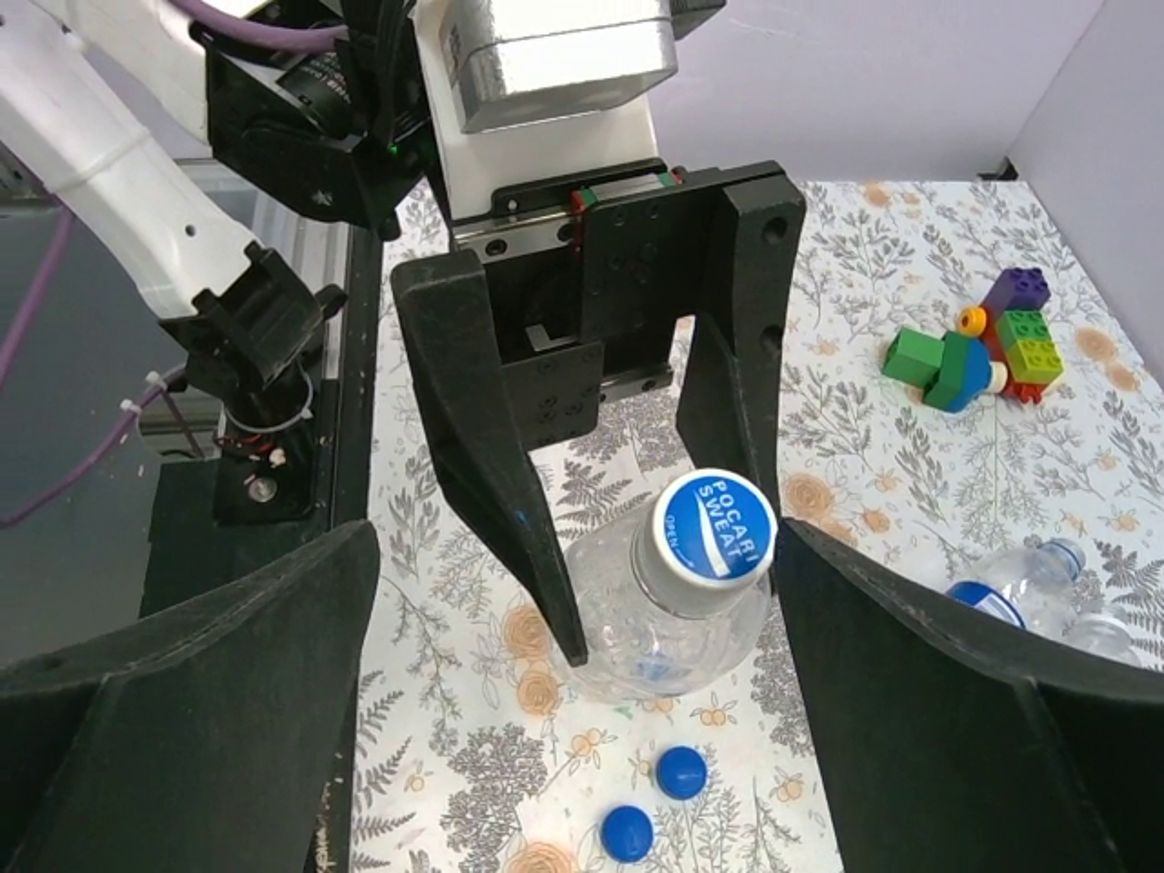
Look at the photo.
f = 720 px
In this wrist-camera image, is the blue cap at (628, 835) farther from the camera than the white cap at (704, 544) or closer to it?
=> farther
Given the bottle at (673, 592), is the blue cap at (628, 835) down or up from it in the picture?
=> down
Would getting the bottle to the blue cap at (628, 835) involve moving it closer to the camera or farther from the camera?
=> farther
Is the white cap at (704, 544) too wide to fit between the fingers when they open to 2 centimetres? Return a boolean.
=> true
